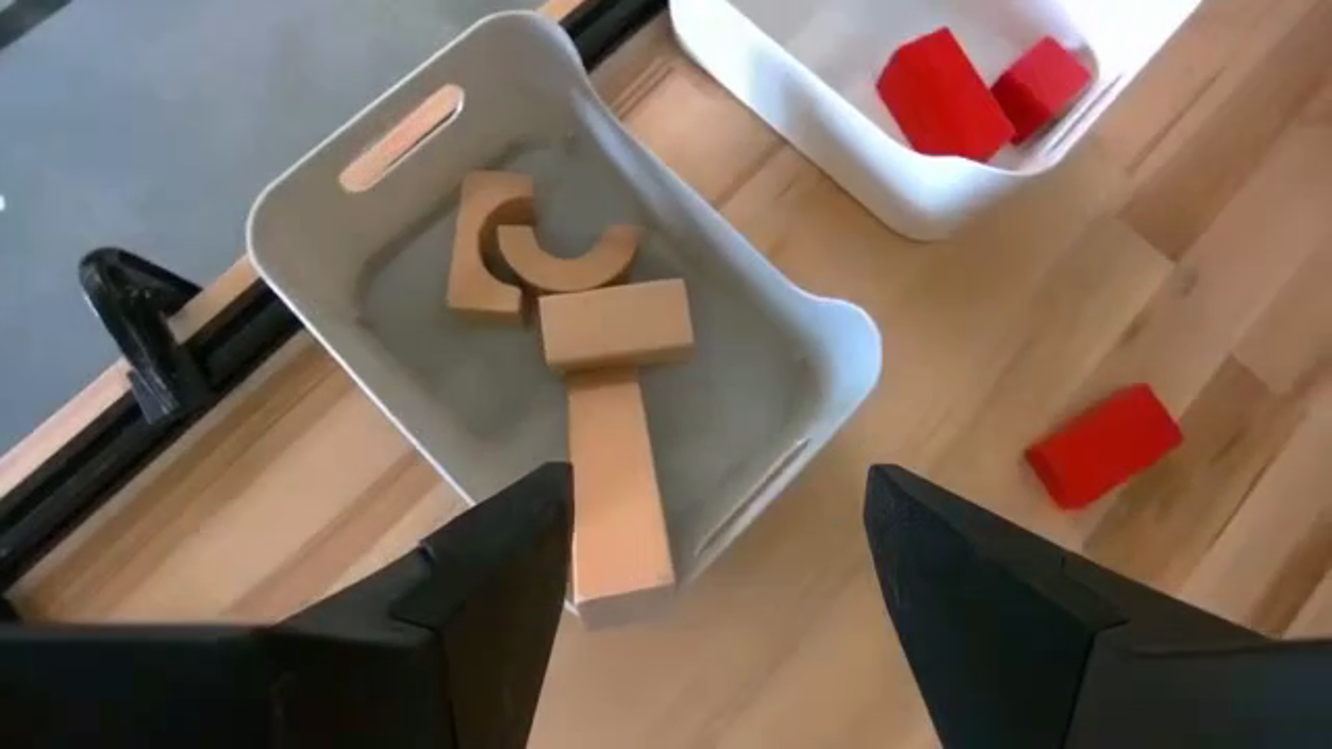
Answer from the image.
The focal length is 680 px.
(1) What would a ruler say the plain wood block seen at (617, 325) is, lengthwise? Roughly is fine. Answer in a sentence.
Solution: At its longest, the plain wood block seen at (617, 325) measures roughly 6 cm.
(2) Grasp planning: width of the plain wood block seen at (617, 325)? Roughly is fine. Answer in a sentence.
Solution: The plain wood block seen at (617, 325) is approximately 3 cm in width.
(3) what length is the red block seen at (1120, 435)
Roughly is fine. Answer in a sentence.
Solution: Measured along its longest side, the red block seen at (1120, 435) is about 6 cm.
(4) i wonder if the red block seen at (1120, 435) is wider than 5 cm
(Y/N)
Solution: N
